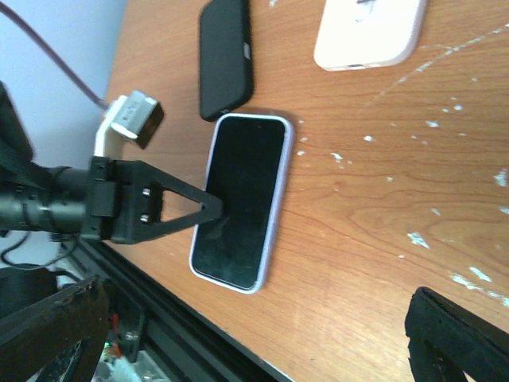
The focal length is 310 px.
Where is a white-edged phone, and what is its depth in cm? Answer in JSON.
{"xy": [363, 33], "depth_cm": 21.9}
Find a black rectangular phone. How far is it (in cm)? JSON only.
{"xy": [225, 29], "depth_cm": 33.6}
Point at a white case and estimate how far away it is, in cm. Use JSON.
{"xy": [269, 242], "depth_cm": 25.4}
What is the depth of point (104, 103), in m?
0.604
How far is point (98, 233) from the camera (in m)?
0.224
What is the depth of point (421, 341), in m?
0.081
